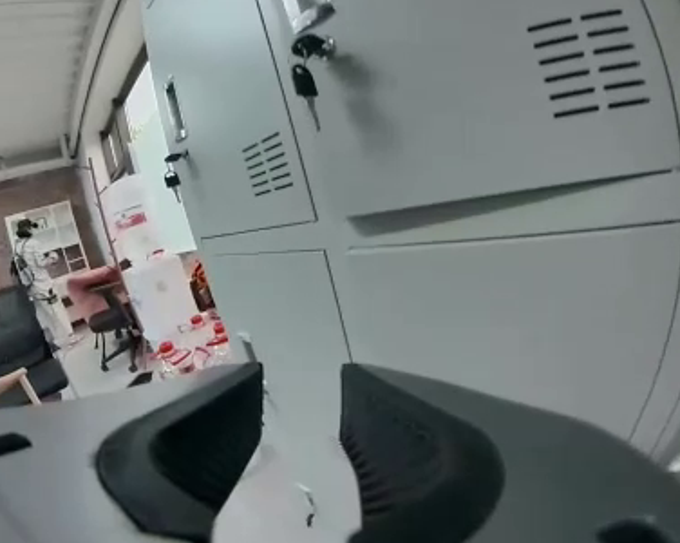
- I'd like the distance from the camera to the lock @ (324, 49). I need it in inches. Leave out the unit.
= 6.9
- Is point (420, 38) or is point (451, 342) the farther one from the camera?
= point (451, 342)
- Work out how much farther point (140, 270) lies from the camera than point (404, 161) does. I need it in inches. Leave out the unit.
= 40.6
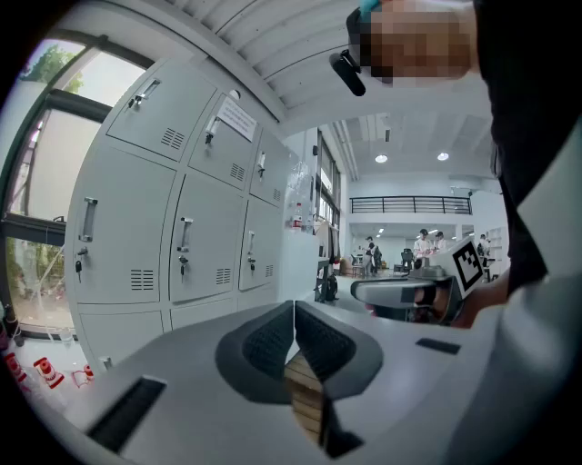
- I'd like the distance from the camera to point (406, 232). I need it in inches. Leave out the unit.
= 173.5
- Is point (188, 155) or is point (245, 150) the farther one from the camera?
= point (245, 150)
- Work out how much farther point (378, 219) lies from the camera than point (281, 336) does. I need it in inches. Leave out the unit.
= 189.5
